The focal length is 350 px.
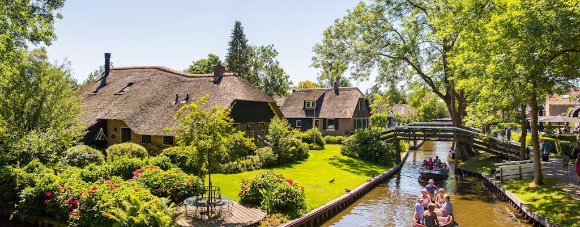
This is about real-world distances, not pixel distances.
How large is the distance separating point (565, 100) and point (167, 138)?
179 ft

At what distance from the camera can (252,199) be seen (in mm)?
14672

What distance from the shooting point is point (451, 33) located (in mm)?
24625

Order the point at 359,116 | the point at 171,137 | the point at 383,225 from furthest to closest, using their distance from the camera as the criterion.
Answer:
the point at 359,116
the point at 171,137
the point at 383,225

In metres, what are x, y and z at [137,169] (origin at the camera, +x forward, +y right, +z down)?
(15.58, -6.85, 2.50)

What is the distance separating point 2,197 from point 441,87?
29.6m

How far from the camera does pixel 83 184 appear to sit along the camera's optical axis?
12328 millimetres

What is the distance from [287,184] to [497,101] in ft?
36.1

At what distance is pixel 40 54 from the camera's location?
144ft

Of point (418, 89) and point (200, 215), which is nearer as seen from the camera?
point (200, 215)

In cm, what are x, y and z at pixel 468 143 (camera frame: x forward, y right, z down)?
(3002, 1540, 262)

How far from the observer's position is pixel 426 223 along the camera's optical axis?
12852 mm

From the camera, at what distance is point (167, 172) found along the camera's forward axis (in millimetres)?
14227

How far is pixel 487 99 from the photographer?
16938 mm

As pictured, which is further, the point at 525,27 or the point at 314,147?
the point at 314,147

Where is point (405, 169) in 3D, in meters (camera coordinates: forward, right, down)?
(29.00, 9.63, 4.66)

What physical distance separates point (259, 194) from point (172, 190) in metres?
3.50

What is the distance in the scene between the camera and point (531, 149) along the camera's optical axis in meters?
26.5

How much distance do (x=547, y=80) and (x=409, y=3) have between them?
707 inches

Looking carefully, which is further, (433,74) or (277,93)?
(277,93)

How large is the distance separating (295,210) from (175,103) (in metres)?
15.9

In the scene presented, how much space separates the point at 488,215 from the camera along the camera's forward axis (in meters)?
16.3

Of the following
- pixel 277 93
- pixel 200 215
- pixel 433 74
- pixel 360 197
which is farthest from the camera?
pixel 277 93
